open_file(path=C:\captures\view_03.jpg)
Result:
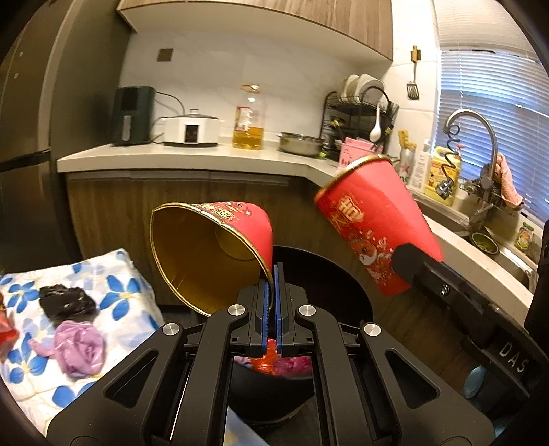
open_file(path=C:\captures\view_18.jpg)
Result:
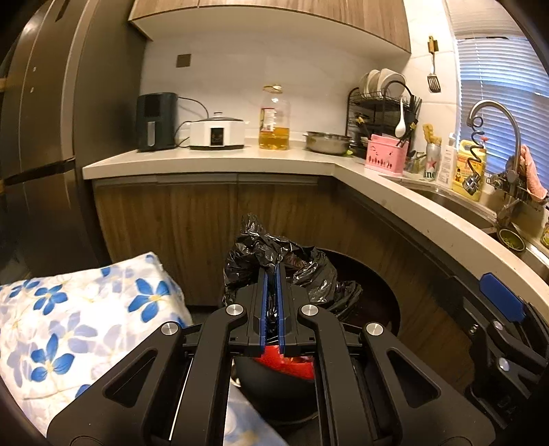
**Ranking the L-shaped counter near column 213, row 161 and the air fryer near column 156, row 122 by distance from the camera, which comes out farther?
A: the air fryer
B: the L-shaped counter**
A

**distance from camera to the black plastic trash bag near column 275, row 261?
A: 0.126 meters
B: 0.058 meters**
A

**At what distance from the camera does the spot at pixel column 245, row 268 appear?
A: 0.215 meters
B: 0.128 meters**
B

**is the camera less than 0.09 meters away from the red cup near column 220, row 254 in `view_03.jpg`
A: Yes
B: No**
B

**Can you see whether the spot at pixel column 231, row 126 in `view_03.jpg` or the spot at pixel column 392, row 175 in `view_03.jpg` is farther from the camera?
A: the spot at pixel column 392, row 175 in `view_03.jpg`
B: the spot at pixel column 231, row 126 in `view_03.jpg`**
B

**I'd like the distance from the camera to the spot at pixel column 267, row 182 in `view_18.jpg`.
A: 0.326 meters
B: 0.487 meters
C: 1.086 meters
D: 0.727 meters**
D

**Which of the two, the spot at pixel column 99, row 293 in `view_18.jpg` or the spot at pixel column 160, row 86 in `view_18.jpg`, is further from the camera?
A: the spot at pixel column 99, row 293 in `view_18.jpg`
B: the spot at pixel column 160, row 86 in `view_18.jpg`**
B

